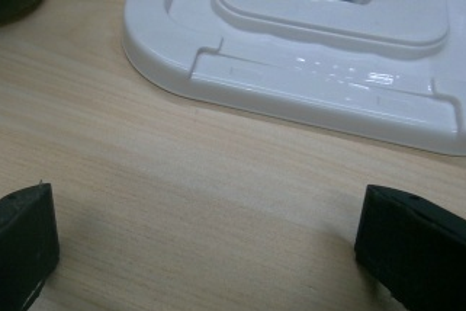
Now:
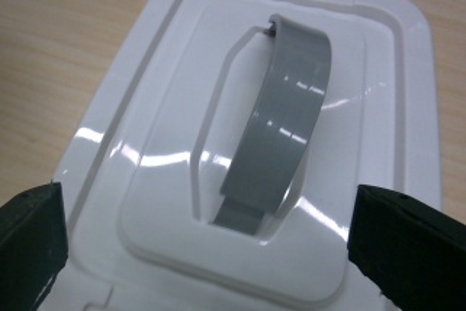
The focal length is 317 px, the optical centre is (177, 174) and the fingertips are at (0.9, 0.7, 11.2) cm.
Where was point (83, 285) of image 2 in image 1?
[192, 36]
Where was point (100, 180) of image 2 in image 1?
out of view
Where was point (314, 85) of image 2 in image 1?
out of view
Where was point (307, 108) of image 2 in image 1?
out of view
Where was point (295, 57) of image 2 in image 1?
out of view
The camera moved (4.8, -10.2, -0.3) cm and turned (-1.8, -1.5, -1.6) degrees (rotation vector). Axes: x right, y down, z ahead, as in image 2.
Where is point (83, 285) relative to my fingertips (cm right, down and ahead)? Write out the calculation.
Same point in image 1: (192, 36)
Lens distortion: small
Without the rotation = (192, 36) rotated by (1.8, 1.5, 1.6) degrees = (205, 24)
Shift in y = 24 − 285 = -261 px
Pixels from centre = 24 − 174 = -150 px
Depth = (focal length × move down − pixels from centre × move ahead) / shift = (317 × (-10.2) − (-150) × (-0.3)) / (-261) = (-3233.4 − 45) / (-261) = -3278.4 / (-261) = 12.6 cm
Right of the camera = (x − centre x) × depth / focal length = (83 − 177) × 12.6 / 317 = -3.7 cm
Down from the camera = (y − centre y) × depth / focal length = (285 − 174) × 12.6 / 317 = 4.4 cm
From the fingertips = (right, down, depth) − fingertips = (-3.7, 4.4, 12.6) − (0.9, 0.7, 11.2) = (-4.6, 3.7, 1.4) cm
Would closing now pinch that exact spot? no
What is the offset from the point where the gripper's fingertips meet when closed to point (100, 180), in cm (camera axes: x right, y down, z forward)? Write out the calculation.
Same point in image 1: out of view, so can't triangulate
Estimated depth ≈ 15.8 cm
Right of the camera = (x − centre x) × depth / focal length = (100 − 177) × 15.8 / 317 = -3.8 cm
Down from the camera = (y − centre y) × depth / focal length = (180 − 174) × 15.8 / 317 = 0.3 cm
From the fingertips = (right, down, depth) − fingertips = (-3.8, 0.3, 15.8) − (0.9, 0.7, 11.2) = (-4.7, -0.4, 4.6) cm
Would closing now pinch that exact spot? no
